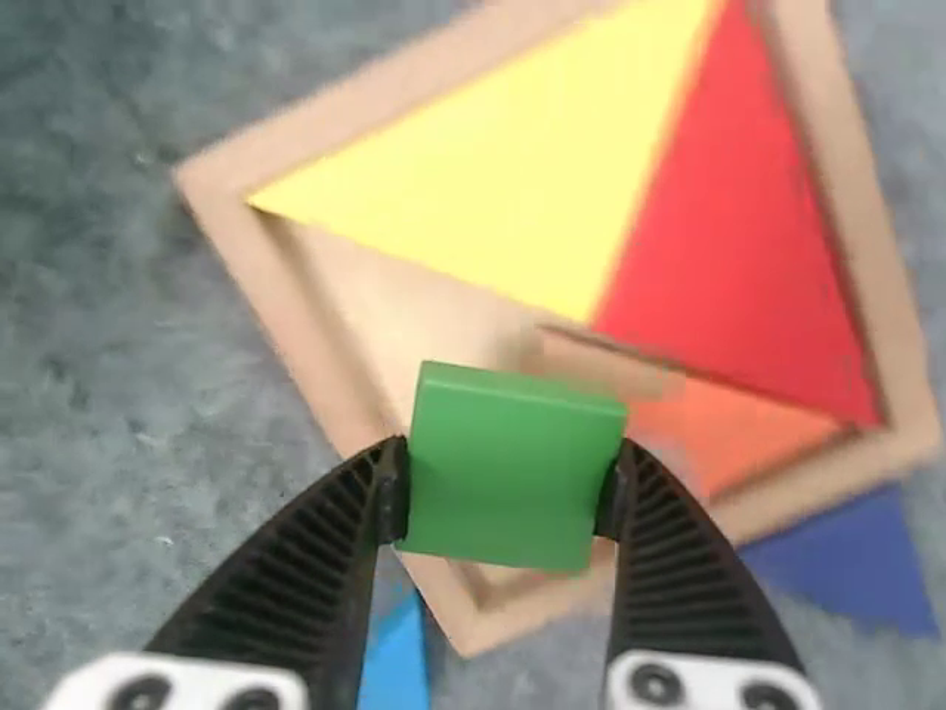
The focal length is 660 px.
Q: What width must the gripper clear to close on the green square? Round it.
A: A grasp on the green square requires a jaw opening of about 0.04 m.
Q: What's the z-distance of the green square from the camera? Round it.
A: The depth of the green square is 0.12 m.
